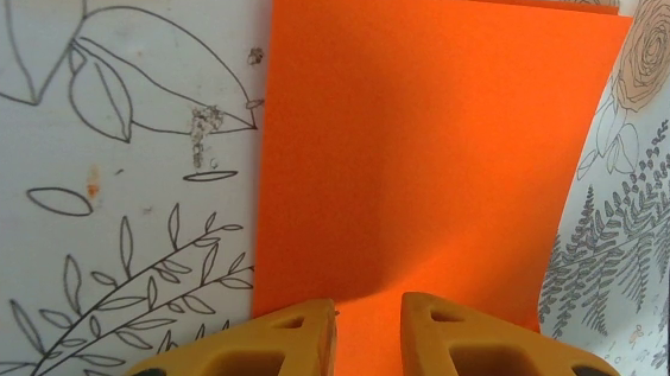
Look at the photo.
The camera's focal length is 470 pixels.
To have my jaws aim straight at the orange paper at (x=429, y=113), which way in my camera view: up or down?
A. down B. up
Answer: B.
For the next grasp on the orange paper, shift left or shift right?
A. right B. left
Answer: A.
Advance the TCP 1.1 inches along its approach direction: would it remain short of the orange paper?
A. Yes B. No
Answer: B.
